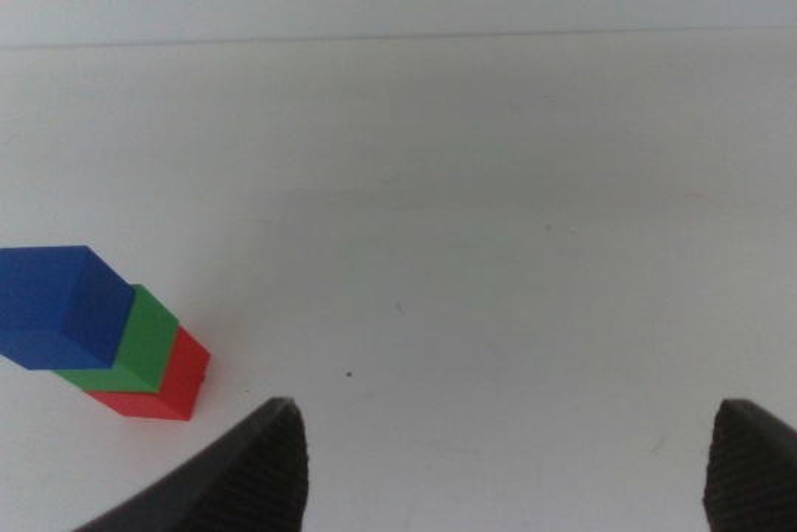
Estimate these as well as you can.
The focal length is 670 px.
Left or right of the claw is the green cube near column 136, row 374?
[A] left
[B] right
[A]
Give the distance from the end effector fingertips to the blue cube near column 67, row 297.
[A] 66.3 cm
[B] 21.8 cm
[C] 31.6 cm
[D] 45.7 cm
[C]
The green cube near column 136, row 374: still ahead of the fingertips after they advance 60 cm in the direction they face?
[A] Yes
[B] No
[B]
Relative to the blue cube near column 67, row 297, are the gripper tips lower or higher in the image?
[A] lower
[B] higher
[A]
